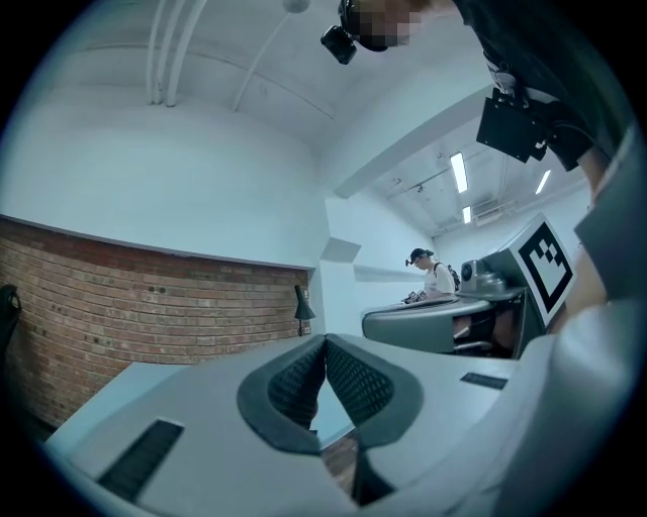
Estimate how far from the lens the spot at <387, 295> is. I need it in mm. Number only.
2054

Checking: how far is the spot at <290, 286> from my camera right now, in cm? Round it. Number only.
121

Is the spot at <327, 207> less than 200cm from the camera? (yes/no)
yes

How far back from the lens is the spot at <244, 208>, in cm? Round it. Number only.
99

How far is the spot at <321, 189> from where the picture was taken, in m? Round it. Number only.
1.35

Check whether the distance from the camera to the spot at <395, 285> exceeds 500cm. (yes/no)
no

